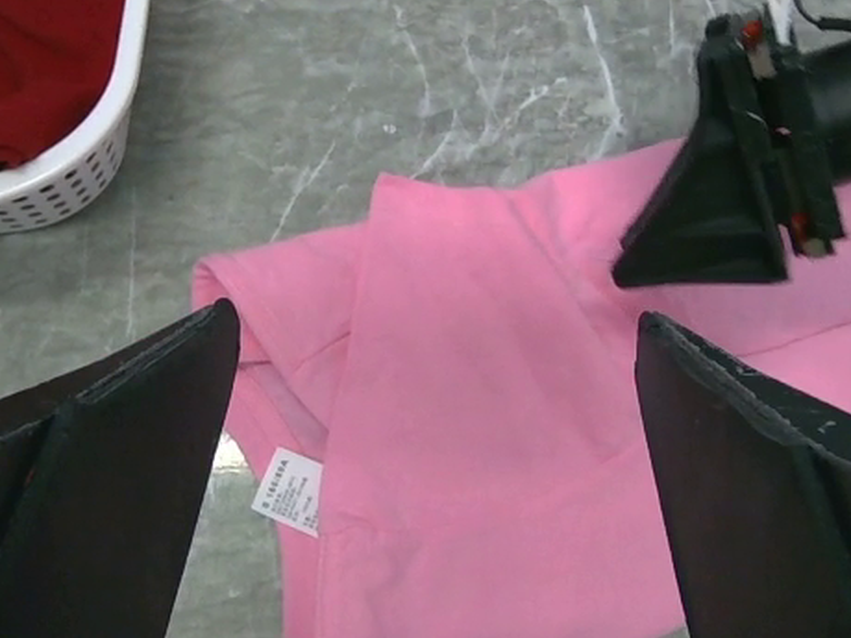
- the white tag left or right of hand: Left.
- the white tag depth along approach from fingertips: 3.8 cm.
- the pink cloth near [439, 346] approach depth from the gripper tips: 11.3 cm.
